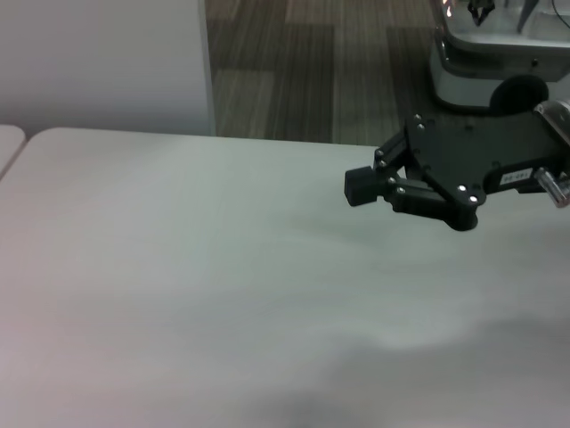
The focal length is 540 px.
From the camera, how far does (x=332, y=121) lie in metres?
1.916

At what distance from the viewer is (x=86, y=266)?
1.534ft

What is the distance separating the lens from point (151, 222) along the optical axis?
0.507 metres

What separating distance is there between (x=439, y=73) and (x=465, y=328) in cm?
168.9

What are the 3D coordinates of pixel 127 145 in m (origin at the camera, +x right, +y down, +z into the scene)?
(-0.165, -0.078, 0.592)

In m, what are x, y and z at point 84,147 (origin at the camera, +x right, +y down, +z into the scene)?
(-0.211, -0.076, 0.590)

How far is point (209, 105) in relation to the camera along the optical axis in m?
0.638

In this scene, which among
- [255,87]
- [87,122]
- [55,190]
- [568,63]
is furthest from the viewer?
[255,87]

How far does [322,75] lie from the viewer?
2.145 m

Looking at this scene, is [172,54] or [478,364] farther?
[172,54]

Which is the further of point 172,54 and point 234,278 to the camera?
point 172,54

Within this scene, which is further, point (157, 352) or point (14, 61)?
point (14, 61)

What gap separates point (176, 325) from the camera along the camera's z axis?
0.423 meters

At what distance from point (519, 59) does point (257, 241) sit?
162.5 cm

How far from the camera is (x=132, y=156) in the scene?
57.9cm

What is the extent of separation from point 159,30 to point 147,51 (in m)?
0.029

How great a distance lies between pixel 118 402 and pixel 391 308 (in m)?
0.216

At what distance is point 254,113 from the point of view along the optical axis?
1950mm

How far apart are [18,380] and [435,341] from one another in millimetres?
306

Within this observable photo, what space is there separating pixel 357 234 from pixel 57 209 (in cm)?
28.4

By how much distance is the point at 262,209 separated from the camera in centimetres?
51.9

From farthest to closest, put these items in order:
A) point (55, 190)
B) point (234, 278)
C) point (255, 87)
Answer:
point (255, 87) > point (55, 190) > point (234, 278)

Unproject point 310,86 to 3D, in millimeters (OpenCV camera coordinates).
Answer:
(119, -506, 2088)
